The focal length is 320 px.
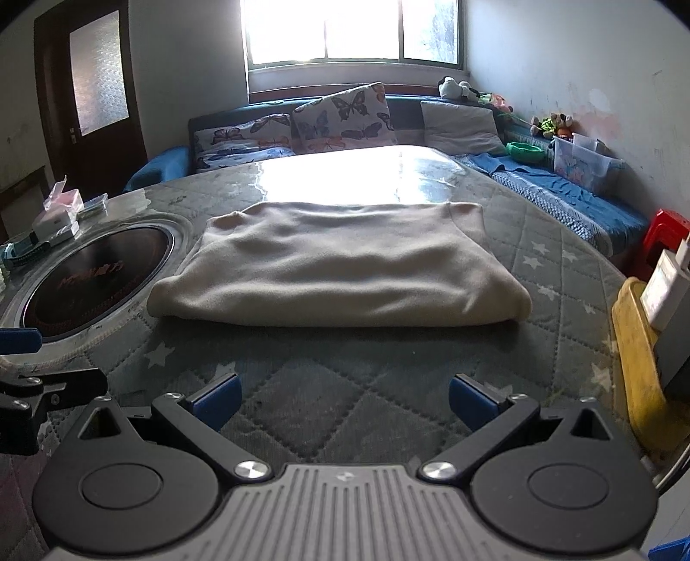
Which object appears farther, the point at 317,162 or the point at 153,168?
the point at 153,168

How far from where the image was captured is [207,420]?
3.73 inches

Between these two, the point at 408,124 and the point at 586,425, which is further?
the point at 408,124

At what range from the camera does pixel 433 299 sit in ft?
0.693

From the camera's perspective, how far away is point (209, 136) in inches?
66.07

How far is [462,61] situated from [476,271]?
3459mm

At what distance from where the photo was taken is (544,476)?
0.047m

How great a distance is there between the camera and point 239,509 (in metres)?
0.044

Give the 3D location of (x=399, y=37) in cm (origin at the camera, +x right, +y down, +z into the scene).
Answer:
(51.6, -248.3, 225.3)

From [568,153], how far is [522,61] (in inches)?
42.11

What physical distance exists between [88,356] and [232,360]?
5.46 inches

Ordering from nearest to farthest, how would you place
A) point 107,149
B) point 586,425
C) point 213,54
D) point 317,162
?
point 586,425
point 317,162
point 213,54
point 107,149

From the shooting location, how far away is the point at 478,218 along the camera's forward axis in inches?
10.75

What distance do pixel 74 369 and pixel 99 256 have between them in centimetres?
22.6

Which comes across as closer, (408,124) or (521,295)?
(521,295)

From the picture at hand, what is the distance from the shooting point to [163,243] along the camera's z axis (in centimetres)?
35.0

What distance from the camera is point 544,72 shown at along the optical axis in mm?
1591

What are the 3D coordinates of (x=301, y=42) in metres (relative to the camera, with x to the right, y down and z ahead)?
(-0.388, -2.269, 2.136)

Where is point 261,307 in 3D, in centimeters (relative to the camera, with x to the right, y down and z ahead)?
(-5.8, 0.6, 21.6)

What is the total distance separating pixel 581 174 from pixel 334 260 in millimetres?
1972

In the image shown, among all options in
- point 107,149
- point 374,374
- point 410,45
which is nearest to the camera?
point 374,374

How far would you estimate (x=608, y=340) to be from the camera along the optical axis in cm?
19.1

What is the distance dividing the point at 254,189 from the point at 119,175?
2309 mm
